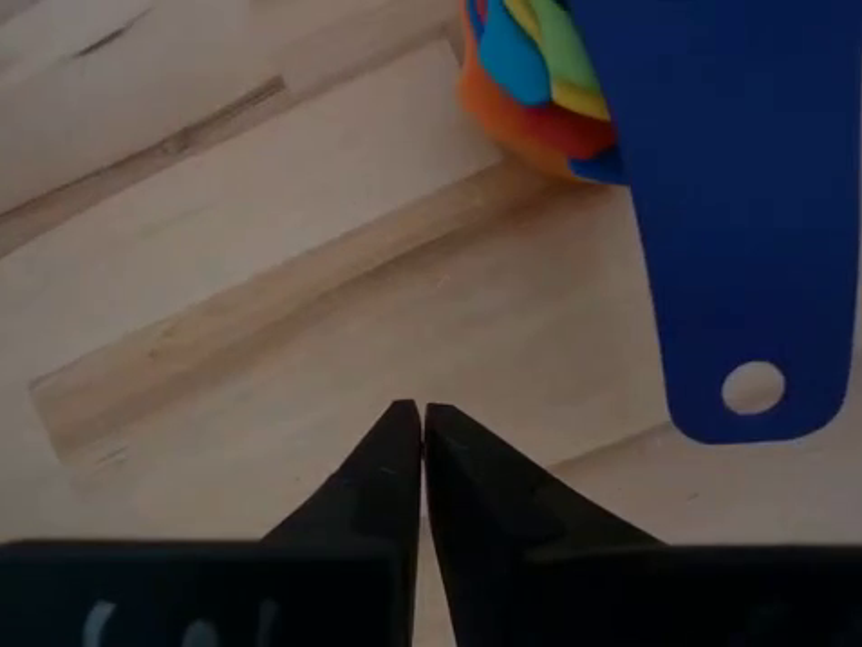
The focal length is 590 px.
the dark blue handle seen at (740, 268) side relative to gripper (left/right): Right
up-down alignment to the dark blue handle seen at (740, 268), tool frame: 3.1 cm up
